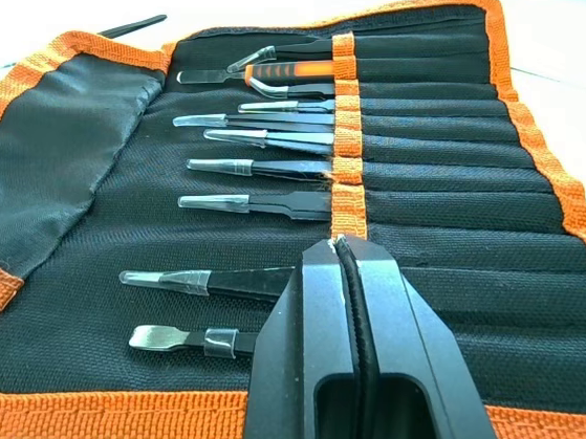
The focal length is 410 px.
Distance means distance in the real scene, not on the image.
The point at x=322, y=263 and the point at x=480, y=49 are 165 mm apart.
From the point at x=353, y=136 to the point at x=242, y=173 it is 45 mm.
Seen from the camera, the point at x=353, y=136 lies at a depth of 159 mm.
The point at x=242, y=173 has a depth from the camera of 152 mm.
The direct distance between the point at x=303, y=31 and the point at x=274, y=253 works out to 145 mm.
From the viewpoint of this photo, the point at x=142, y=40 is 232 mm away.
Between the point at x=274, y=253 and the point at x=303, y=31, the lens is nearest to the point at x=274, y=253.
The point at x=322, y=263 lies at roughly 82 mm from the camera.
